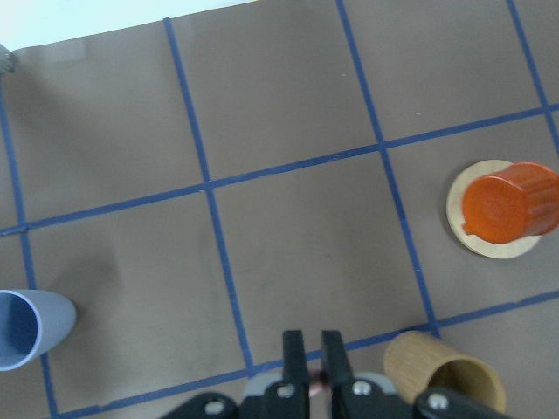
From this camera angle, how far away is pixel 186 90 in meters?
0.543

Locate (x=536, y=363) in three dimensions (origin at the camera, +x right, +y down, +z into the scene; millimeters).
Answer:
(322, 200, 512)

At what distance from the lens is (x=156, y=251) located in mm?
517

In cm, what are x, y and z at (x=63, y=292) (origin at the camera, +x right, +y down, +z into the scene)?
(-28.0, 10.9, 51.0)

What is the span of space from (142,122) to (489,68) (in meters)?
0.479

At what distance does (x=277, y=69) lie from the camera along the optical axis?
0.550 m

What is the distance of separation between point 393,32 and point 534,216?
327mm

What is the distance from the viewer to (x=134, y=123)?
1.760 ft

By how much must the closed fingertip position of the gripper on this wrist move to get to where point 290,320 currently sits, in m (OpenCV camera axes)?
(-0.004, 0.084, 0.351)

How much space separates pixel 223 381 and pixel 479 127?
0.472m

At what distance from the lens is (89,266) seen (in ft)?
1.684

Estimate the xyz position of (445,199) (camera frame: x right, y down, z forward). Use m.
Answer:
(0.213, -0.010, 0.534)

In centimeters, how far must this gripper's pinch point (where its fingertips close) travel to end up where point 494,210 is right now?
29.4

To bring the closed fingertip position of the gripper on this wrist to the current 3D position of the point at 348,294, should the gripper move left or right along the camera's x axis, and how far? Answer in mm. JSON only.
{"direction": "right", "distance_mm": 70}

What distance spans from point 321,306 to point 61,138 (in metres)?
0.406

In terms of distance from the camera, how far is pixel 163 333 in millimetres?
506

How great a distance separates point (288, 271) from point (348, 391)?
0.407 meters

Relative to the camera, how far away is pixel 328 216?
20.78 inches

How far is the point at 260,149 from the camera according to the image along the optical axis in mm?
536

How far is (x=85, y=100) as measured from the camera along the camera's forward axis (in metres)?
0.539

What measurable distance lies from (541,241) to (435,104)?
22.9 cm

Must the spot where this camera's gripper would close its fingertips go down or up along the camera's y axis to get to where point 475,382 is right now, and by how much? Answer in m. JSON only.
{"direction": "down", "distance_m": 0.120}
